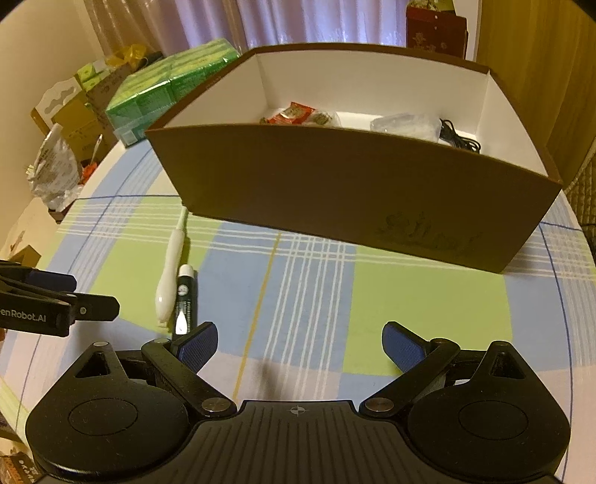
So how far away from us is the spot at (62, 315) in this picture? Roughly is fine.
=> I'd estimate 12 centimeters.
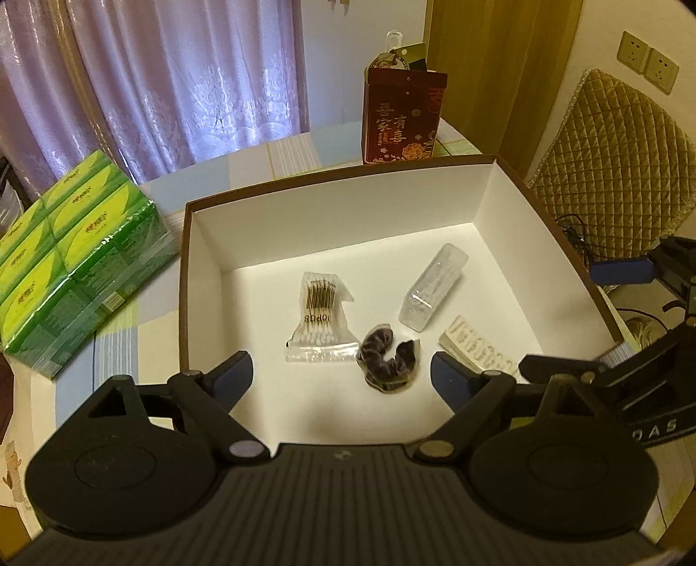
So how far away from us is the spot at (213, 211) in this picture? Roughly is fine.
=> I'd estimate 29 centimeters.
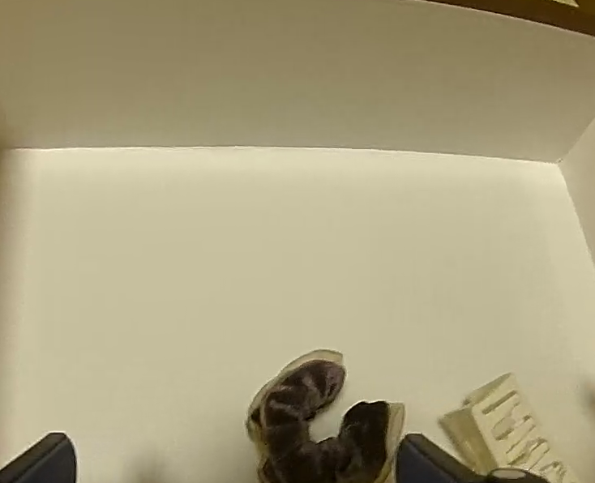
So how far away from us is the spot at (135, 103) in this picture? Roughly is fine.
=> I'd estimate 27 centimeters.
